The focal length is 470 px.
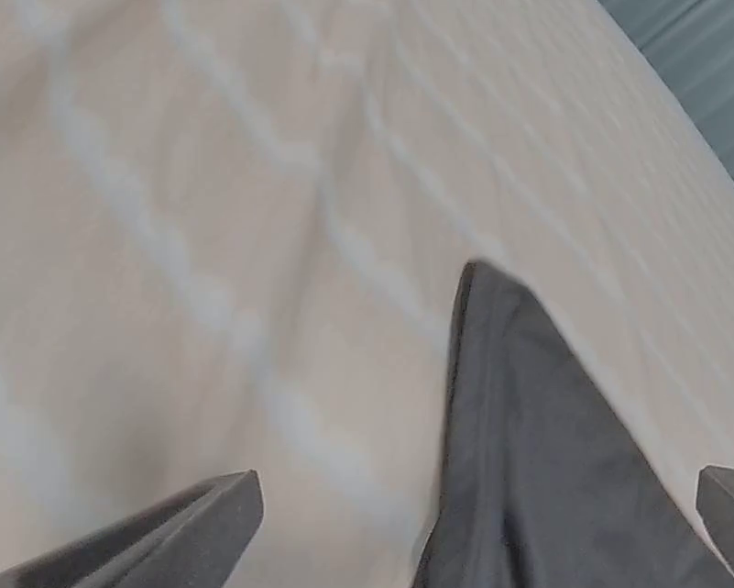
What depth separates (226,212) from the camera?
185 millimetres

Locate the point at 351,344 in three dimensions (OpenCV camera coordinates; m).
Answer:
(-0.006, 0.020, 0.191)

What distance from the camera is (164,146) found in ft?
0.592

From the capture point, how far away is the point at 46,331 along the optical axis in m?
0.136

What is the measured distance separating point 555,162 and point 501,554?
302 millimetres

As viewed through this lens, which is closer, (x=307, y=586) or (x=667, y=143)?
(x=307, y=586)

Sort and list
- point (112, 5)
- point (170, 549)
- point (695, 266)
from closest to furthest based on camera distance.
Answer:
1. point (170, 549)
2. point (112, 5)
3. point (695, 266)

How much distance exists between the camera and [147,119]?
18.0 cm

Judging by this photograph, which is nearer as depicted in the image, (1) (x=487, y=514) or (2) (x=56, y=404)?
(2) (x=56, y=404)

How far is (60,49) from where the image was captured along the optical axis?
0.550 ft

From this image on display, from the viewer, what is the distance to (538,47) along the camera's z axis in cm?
47.0

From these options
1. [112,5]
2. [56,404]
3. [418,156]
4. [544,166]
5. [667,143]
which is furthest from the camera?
[667,143]

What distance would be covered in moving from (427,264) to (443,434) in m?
0.082

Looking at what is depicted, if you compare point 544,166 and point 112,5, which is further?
point 544,166

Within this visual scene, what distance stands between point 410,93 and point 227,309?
0.629 ft

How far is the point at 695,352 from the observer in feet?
1.179

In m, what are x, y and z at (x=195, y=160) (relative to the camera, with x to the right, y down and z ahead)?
(-0.070, -0.052, 0.186)

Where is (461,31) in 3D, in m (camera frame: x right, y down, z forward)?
(0.075, -0.228, 0.371)

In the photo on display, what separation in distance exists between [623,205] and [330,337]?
0.352 m

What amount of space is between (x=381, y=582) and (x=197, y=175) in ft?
0.537

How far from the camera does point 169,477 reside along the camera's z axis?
5.47 inches

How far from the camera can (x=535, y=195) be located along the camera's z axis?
316mm

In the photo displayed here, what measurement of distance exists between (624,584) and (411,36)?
0.373 meters
